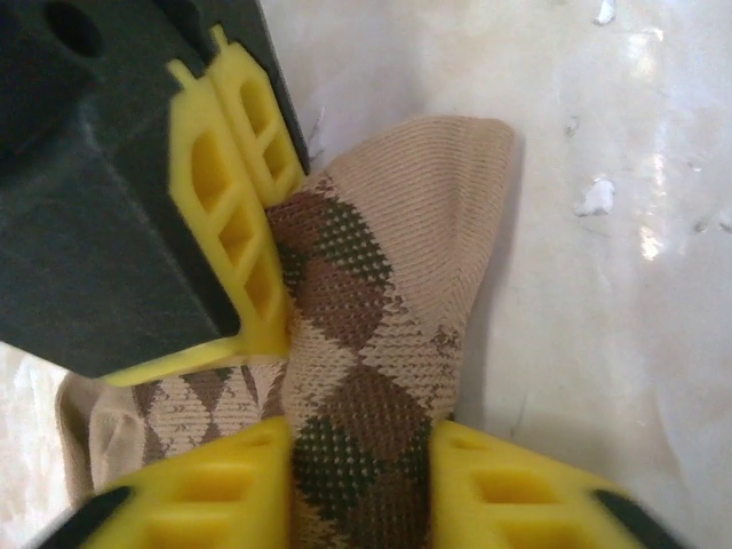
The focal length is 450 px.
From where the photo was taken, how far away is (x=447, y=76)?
10.9 cm

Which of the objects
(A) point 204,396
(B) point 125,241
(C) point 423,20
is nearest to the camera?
(B) point 125,241

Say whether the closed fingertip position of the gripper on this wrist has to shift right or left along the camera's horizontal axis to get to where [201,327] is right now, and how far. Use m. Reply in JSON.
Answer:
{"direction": "left", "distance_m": 0.023}

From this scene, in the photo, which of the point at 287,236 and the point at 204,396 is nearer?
the point at 287,236

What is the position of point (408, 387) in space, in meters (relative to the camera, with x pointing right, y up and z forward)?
(0.009, -0.020, 0.083)

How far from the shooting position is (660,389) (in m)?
0.080

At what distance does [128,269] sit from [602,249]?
83 millimetres

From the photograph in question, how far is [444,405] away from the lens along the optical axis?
0.283 feet

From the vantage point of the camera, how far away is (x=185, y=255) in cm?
5.7

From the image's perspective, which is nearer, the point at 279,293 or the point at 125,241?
the point at 125,241

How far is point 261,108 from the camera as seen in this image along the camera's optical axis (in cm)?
8.2

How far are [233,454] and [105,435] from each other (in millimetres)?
119

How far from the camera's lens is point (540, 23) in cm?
9.7

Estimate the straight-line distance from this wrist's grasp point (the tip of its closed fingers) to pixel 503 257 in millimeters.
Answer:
50

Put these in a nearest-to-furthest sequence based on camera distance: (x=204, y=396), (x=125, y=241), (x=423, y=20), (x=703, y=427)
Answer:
(x=125, y=241), (x=703, y=427), (x=423, y=20), (x=204, y=396)

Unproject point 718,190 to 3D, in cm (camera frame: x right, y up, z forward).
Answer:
(6.3, 1.5, 7.7)

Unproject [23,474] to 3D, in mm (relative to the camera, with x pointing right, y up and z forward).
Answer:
(-187, -109, 249)

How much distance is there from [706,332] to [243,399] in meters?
0.111

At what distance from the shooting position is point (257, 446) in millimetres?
77

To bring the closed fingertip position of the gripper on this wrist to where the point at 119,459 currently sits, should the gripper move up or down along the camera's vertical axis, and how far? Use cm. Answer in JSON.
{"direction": "down", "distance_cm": 3.0}

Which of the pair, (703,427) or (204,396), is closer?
(703,427)

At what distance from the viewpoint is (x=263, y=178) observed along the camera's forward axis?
0.269 feet

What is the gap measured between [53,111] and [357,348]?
2.26 inches

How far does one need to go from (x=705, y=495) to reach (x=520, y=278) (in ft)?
0.160

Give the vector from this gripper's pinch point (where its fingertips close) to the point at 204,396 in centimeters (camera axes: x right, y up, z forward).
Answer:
(-4.8, -0.2, 4.3)

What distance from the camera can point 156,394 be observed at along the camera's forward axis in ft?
0.480

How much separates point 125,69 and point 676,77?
9.2cm
